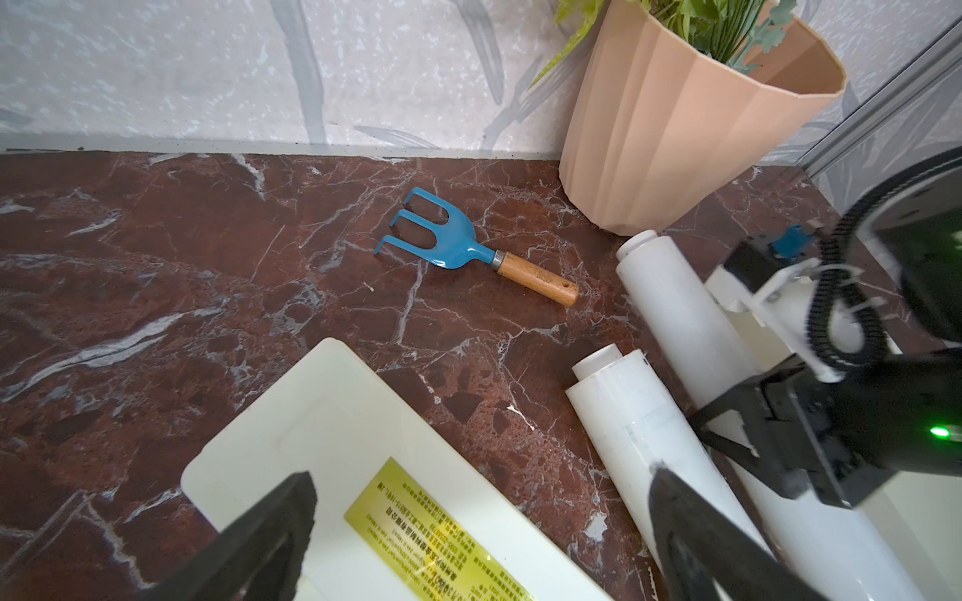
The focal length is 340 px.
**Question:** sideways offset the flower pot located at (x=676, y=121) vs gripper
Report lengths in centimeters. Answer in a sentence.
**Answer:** The horizontal offset in the image from the tool tip to the flower pot located at (x=676, y=121) is 15.7 centimeters right.

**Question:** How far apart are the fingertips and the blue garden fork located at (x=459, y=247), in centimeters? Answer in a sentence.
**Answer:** The separation between the fingertips and the blue garden fork located at (x=459, y=247) measures 24.3 centimeters.

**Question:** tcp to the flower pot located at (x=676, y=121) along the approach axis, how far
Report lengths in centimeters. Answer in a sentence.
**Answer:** The forward offset of the flower pot located at (x=676, y=121) from the gripper's fingertips along the approach axis is 23.5 centimeters.

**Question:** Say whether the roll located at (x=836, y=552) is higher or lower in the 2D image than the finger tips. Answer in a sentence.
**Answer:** In the 2D image, the roll located at (x=836, y=552) appears lower than the finger tips.

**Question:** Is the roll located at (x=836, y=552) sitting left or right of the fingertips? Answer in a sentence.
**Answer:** To grasp the roll located at (x=836, y=552), the jaws have to slide right.

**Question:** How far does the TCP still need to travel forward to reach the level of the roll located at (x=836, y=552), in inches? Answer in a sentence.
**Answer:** The axial distance from the jaws to the roll located at (x=836, y=552) is 2.3 inches.

